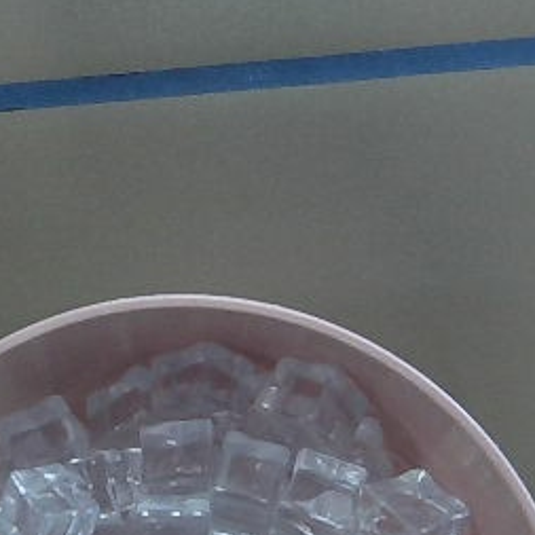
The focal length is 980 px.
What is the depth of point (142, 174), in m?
0.355
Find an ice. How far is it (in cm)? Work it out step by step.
Location: (41, 434)
Edge pixels: (32, 407), (47, 464)
Apparent size = sqrt((47 - 32)**2 + (464 - 407)**2) = 59 px
Actual size ~ 1.8 cm
Depth = focal length * actual size / apparent size = 980 * 1.8 / 59 = 29.9 cm
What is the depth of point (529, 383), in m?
0.345
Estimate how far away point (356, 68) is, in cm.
35.3
